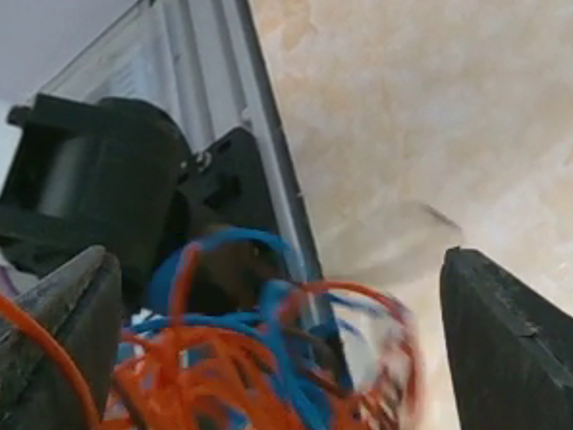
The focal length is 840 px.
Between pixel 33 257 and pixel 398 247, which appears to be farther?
pixel 398 247

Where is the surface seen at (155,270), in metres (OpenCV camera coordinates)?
(-0.062, 0.026, 0.402)

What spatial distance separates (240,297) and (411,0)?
0.636ft

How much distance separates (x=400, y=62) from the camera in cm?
45.7

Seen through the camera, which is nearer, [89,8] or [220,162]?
[220,162]

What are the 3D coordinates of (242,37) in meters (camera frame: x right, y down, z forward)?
(-0.030, -0.122, 0.567)

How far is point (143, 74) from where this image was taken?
2.077 feet

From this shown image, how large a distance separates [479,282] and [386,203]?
0.995 feet

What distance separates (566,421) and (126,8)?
2.131 ft

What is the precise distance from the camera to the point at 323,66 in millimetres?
500

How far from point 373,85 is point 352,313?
0.434 ft

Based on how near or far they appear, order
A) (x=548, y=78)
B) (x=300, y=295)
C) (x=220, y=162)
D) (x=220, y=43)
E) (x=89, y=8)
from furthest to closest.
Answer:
(x=89, y=8) → (x=220, y=43) → (x=220, y=162) → (x=300, y=295) → (x=548, y=78)

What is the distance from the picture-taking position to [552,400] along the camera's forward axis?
0.294 feet

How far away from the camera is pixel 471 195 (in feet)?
1.287

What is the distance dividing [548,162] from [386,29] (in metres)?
0.148

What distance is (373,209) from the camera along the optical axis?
430mm

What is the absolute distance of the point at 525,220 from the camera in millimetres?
367

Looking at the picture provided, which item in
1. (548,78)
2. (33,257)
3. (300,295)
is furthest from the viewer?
(300,295)

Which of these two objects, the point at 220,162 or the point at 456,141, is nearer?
the point at 456,141

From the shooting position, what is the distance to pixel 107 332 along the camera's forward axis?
14.1cm

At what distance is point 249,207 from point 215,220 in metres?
0.039

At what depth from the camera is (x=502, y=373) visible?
11.0 centimetres

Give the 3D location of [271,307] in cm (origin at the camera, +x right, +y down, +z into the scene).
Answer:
(-0.8, 4.7, 44.0)
